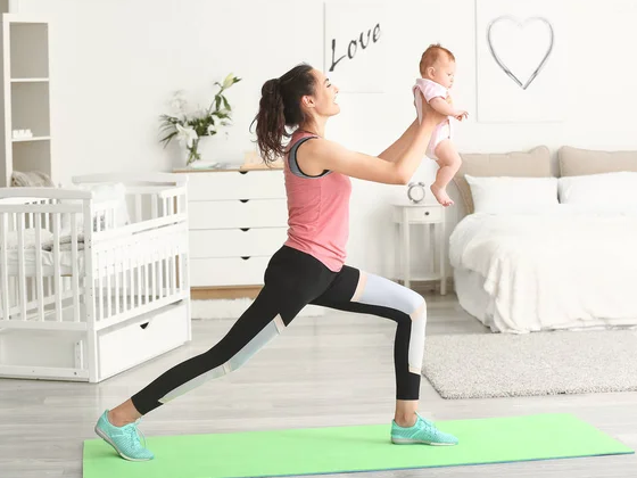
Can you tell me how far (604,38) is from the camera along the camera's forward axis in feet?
21.3

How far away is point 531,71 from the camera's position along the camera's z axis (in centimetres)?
644

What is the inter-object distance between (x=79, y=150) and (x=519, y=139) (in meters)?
2.75

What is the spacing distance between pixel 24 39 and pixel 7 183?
909mm

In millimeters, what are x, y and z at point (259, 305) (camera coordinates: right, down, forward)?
(-168, 190, 2922)

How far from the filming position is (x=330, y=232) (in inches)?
115

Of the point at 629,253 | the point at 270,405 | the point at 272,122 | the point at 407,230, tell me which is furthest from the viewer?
the point at 407,230

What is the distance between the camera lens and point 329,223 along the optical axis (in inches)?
115

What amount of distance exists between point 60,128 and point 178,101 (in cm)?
74

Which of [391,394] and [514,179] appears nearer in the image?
[391,394]

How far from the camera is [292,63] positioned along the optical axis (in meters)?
6.23

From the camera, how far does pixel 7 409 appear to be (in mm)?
3772

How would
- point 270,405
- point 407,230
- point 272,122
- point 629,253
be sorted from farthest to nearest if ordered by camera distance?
point 407,230
point 629,253
point 270,405
point 272,122

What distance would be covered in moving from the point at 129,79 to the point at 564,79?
2723 millimetres

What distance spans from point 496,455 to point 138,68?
3870 millimetres

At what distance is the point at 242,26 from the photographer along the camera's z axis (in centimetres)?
619

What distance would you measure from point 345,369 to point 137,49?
9.01ft

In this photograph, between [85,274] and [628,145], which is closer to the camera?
[85,274]

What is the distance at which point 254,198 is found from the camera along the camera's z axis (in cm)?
575

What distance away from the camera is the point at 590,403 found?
12.2 feet

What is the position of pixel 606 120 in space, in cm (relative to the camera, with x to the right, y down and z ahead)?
(185, -76, 654)

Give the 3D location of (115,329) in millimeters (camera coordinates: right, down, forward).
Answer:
(-883, 393, 4445)

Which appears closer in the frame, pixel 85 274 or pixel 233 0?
pixel 85 274
